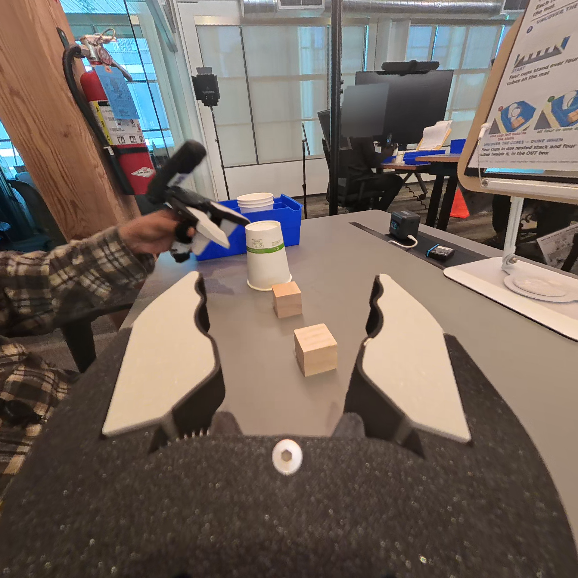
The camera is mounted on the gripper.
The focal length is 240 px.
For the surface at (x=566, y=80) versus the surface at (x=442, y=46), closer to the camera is the surface at (x=566, y=80).
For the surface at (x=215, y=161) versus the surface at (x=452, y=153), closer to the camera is the surface at (x=452, y=153).
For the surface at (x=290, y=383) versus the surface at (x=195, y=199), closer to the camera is the surface at (x=290, y=383).
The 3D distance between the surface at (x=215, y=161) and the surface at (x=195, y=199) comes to 16 ft.
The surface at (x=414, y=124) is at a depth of 13 ft.
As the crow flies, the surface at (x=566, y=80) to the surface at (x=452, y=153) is 8 ft.
